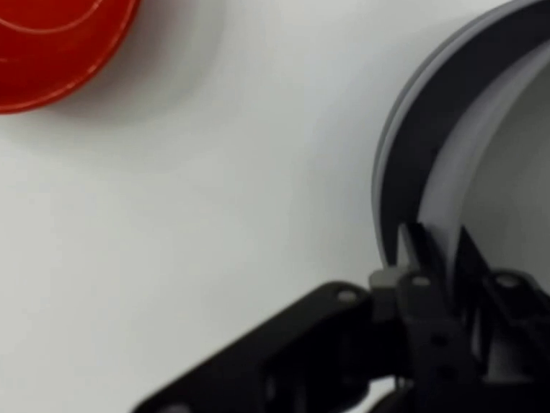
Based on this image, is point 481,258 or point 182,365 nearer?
point 481,258

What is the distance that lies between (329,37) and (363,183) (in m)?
0.083

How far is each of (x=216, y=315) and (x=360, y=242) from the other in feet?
0.336

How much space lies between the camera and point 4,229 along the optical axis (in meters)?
0.343

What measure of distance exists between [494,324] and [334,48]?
0.205 meters

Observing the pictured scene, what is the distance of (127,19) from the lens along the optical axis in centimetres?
24.3

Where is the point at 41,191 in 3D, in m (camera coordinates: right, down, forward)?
(-0.136, -0.009, 0.333)

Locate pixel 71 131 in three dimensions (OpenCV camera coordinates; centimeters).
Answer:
(-11.5, -4.3, 31.9)

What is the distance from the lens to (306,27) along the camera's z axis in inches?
11.16

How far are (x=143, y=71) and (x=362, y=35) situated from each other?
0.402 ft

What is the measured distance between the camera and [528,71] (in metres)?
0.141

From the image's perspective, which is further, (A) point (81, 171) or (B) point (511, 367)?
(A) point (81, 171)

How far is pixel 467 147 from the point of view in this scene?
0.147 meters

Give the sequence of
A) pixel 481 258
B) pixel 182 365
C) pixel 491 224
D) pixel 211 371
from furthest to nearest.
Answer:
pixel 182 365, pixel 491 224, pixel 481 258, pixel 211 371

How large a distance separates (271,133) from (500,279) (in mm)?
197

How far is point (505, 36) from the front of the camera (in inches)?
8.07

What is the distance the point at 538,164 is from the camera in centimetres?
20.2

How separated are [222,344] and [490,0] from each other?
0.843 ft

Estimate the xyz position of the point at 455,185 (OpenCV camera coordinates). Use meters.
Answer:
(0.051, -0.006, 0.144)

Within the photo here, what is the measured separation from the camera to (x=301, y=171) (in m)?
0.306

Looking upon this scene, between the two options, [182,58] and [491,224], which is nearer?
[491,224]

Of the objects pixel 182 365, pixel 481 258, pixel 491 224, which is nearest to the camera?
pixel 481 258

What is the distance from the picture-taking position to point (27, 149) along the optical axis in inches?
12.85
